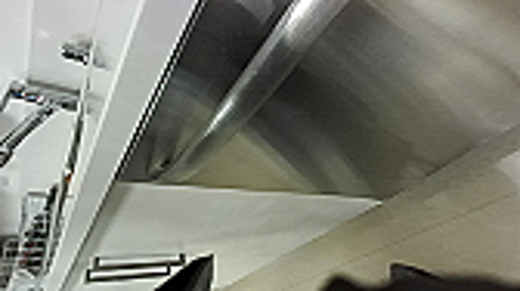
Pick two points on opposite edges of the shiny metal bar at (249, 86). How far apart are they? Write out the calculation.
Physical size ≈ 2.5 cm
Endpoints: (239, 78), (263, 98)
Size in the image = √((263 - 239)² + (98 - 78)²) = 31 px
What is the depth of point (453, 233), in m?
0.746
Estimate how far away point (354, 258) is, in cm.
95.7
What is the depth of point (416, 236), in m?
0.814
